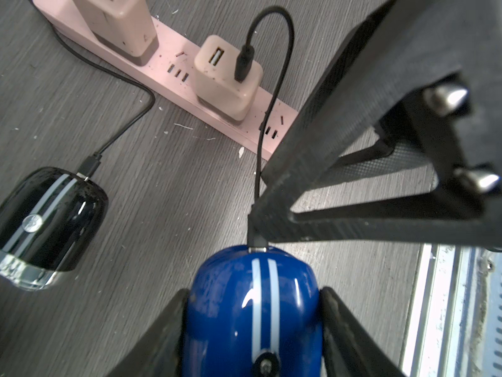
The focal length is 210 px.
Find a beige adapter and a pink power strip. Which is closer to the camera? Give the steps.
Beige adapter: pixel (229, 95), depth ≈ 14.3 cm
Pink power strip: pixel (164, 75), depth ≈ 16.7 cm
Depths: 14.3 < 16.7
Closer: beige adapter
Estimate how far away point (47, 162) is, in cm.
16.6
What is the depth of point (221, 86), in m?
0.14
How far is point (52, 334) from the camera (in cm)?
15.0
